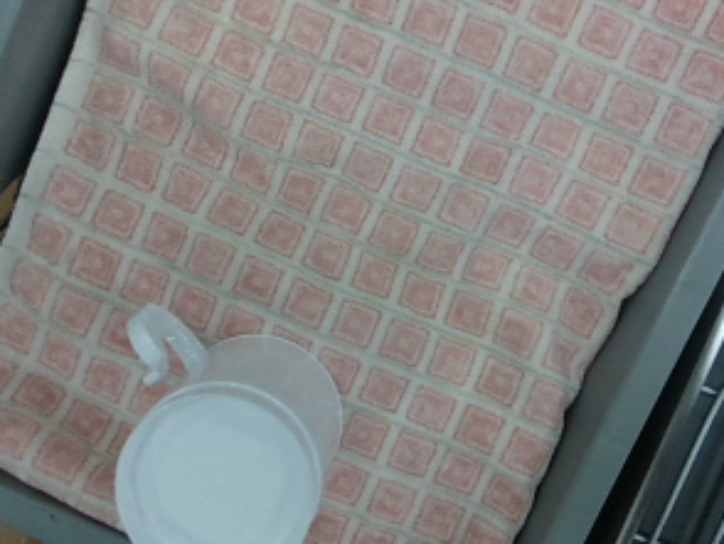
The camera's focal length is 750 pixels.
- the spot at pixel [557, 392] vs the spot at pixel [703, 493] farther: The spot at pixel [703, 493].
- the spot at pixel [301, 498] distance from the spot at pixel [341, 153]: 6 inches.
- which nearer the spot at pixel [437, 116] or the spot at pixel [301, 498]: The spot at pixel [301, 498].
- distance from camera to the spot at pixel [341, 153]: 12 inches.
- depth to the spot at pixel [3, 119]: 12 inches.
